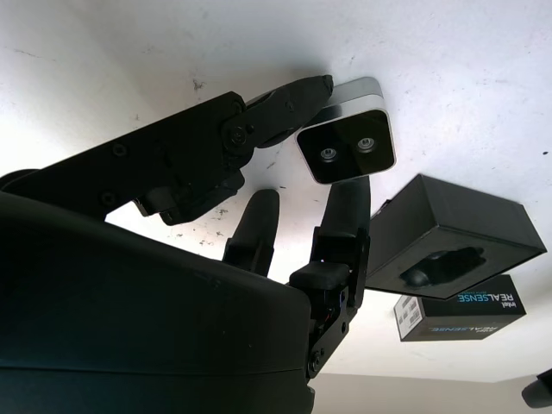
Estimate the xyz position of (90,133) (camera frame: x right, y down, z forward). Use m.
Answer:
(-0.103, -0.039, 0.179)

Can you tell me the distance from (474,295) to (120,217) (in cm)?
31.4

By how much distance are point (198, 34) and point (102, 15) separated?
37 millimetres

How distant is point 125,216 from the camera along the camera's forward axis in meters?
0.230

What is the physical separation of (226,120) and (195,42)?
0.068 metres

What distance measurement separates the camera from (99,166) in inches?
2.83

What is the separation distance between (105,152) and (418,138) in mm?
159

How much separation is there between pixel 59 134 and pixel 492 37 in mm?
211

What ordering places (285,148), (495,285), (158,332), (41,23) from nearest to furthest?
1. (158,332)
2. (41,23)
3. (285,148)
4. (495,285)

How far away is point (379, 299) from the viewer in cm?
38.1

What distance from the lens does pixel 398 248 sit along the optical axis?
0.683ft

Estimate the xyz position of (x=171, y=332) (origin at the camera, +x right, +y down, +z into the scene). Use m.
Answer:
(-0.020, 0.022, 0.060)

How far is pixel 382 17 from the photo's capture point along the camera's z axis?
0.131m

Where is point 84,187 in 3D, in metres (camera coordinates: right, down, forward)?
(-0.041, -0.004, 0.070)

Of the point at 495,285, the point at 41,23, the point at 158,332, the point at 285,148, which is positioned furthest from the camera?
the point at 495,285

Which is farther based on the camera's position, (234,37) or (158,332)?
(234,37)

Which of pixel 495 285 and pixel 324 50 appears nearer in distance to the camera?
pixel 324 50

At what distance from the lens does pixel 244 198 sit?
226mm

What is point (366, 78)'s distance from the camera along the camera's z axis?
152mm

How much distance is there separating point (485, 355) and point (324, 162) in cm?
67.2

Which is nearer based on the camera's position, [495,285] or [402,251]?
[402,251]

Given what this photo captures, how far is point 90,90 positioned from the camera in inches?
6.20

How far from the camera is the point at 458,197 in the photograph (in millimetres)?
204
